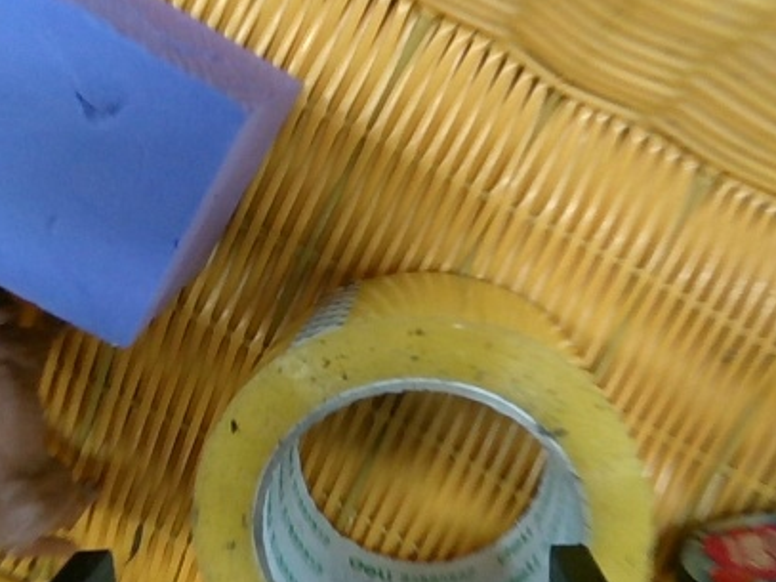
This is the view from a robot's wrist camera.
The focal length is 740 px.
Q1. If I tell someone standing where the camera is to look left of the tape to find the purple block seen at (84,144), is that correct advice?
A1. yes

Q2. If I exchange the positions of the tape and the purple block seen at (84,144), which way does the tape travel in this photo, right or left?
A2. left

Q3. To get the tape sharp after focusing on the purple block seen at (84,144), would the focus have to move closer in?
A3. no

